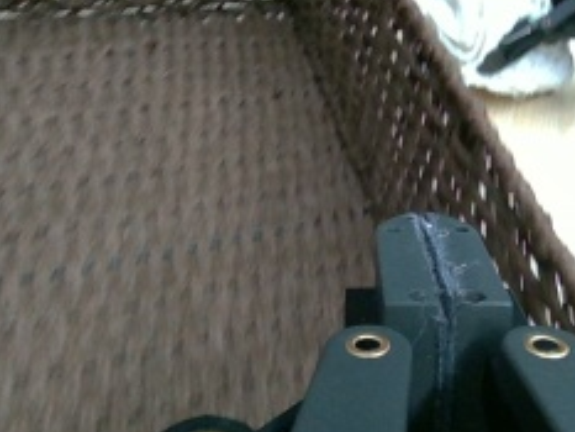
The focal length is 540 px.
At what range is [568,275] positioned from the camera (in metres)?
0.161

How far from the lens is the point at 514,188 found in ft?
0.595

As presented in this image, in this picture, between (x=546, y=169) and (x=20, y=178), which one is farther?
(x=546, y=169)

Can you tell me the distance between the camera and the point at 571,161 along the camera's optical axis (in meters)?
0.360

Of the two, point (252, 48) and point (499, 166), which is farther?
point (252, 48)

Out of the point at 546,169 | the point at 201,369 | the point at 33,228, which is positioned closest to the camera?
the point at 201,369

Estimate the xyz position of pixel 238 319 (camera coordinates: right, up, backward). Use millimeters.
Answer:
(-23, -50, -266)

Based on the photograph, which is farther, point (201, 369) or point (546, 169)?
point (546, 169)

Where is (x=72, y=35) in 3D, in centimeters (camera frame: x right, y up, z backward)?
(-13.4, 11.5, -36.8)

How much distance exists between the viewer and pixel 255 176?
31.7 cm

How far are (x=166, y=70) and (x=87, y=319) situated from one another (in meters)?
0.172

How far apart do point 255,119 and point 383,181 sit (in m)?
0.099

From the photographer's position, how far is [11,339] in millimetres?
252

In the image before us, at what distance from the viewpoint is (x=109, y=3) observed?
1.222ft

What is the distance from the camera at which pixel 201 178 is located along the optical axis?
0.313 metres

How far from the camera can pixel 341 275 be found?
0.286 m

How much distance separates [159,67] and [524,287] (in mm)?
270

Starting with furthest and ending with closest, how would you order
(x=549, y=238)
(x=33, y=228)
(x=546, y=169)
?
1. (x=546, y=169)
2. (x=33, y=228)
3. (x=549, y=238)

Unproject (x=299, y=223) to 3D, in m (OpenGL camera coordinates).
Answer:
(0.008, -0.004, -0.302)

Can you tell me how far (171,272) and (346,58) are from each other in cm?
15.6

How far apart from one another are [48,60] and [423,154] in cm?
24.4

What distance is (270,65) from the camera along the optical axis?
37.1 cm

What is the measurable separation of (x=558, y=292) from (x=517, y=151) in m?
0.220
